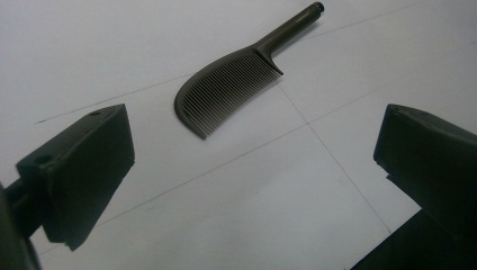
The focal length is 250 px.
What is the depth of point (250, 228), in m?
0.171
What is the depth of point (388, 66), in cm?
28.0
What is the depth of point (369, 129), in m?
0.232
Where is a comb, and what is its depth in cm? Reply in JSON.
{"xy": [223, 87], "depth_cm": 22.1}
